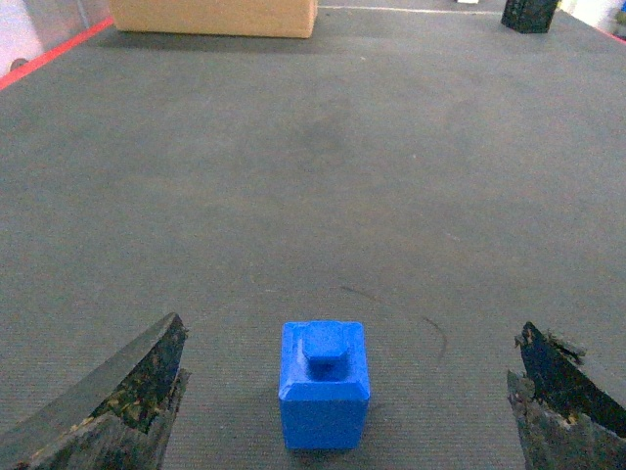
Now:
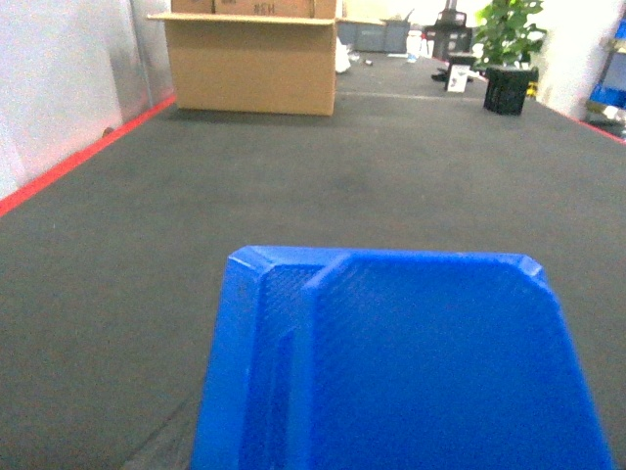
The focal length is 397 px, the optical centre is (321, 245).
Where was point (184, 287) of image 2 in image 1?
[45, 323]
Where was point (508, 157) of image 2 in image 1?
[530, 92]
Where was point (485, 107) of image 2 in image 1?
[504, 22]
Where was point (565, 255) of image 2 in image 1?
[610, 250]
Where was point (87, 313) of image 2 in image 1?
out of view
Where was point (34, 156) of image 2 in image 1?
out of view
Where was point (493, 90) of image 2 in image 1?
[514, 1]
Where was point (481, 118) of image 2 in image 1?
[499, 38]
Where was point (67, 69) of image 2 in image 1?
out of view
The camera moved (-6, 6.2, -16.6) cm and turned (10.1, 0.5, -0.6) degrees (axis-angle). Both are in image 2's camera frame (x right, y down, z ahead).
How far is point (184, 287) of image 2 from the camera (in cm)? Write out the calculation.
In image 1: (45, 323)
Lens distortion: small
With the camera's turn undone = (45, 323) rotated by (-10.1, -0.5, 0.6) degrees = (24, 397)
Shift in x = 24 - 184 = -160 px
Pixels from centre = 24 - 321 = -297 px
Depth = (focal length · move right - pixels from centre · move ahead) / shift = (397 · (-6) - (-297) · (-16.6)) / (-160) = (-2382 - 4930.2) / (-160) = -7312.2 / (-160) = 45.7 cm
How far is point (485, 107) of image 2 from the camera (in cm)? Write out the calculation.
In image 1: (504, 22)
Lens distortion: small
With the camera's turn undone = (504, 22) rotated by (-10.1, -0.5, 0.6) degrees = (488, 109)
Shift in x = 488 - 485 = 3 px, too small to triangulate
Depth ≈ 135.5 cm
